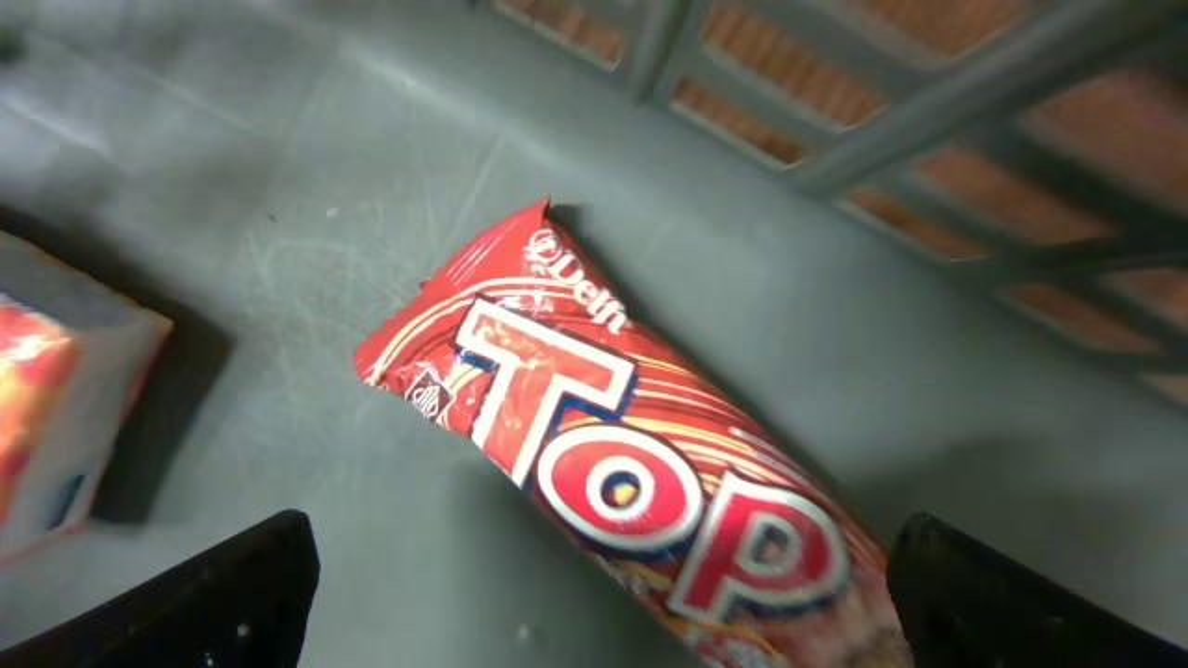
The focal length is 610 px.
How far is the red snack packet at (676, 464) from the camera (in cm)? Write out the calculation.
Physical size ≈ 4.0 cm
Edges: (587, 551), (734, 409)
Apparent size = sqrt((734 - 587)^2 + (551 - 409)^2) = 204 px
Depth = focal length * physical size / apparent size = 610 * 4.0 / 204 = 12.0 cm
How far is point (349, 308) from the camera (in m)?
0.130
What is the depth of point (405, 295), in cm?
13.0
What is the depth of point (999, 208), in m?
0.089
